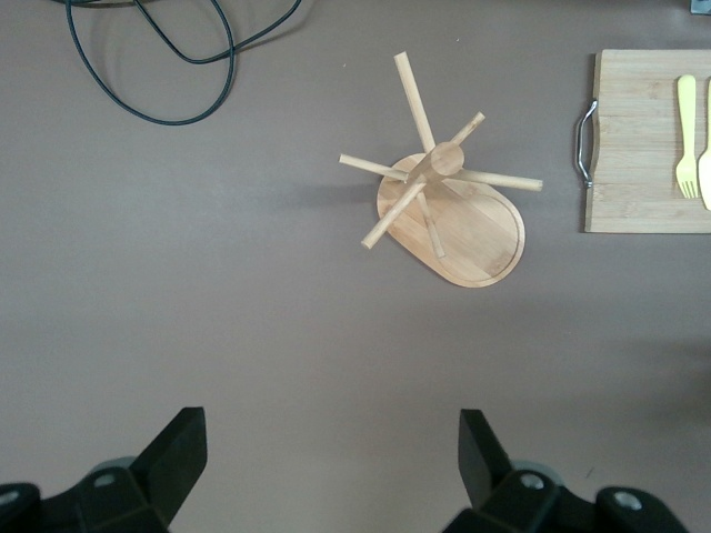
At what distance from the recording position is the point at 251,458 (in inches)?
24.98

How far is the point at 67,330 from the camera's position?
61.4 cm

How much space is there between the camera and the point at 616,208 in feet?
1.90

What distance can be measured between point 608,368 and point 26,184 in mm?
863

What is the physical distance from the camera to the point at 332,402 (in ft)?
2.05

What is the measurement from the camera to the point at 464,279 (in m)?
0.60

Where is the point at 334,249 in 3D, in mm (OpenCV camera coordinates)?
(-34, -31, 601)

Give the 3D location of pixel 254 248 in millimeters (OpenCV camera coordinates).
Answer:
(-145, -32, 601)

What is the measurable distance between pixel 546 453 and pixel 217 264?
55.2 cm

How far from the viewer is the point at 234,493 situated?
641 millimetres

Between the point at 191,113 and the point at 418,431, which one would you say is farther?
the point at 418,431

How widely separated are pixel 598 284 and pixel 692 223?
5.72 inches

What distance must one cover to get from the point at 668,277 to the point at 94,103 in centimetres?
83.1

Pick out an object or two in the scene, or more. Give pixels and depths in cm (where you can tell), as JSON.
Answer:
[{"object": "cable", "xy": [168, 67]}, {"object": "rack", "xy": [450, 212], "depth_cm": 58.6}]

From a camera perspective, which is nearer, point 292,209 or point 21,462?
point 292,209

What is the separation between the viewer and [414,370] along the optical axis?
0.62 m

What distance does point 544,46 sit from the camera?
1.871 ft
